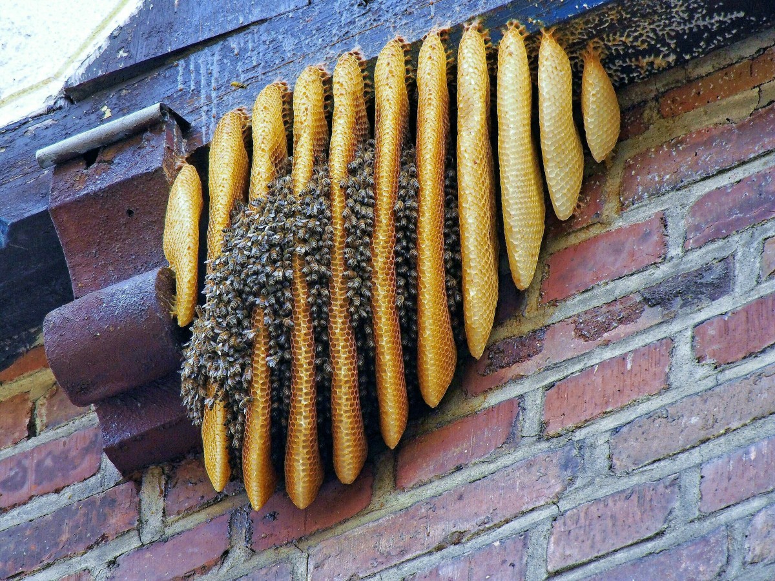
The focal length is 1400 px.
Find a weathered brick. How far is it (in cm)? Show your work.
Pixel: (597, 326)
Endpoints: (462, 383), (732, 274)
Size in pixels = sqrt((732 - 462)^2 + (383 - 274)^2) = 291 px
True size ≈ 25.0 cm
Distance = focal length * true size / size in pixels = 1400 * 25.0 / 291 = 120.3 cm
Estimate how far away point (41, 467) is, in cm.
140.6
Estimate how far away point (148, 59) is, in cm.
147.0
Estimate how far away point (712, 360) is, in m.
1.136
